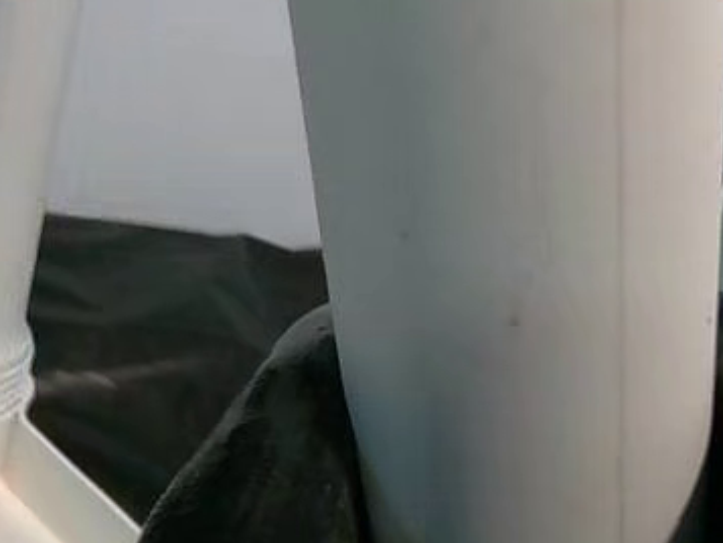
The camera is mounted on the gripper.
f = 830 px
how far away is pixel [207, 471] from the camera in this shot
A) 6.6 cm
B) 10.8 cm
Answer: A
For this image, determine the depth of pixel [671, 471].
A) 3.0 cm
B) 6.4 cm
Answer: B
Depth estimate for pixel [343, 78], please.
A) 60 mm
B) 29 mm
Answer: A
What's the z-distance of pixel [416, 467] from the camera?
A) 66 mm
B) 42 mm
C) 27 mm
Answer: A
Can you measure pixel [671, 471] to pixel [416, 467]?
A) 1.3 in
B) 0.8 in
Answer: B
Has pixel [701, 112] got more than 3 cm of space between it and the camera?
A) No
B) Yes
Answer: B
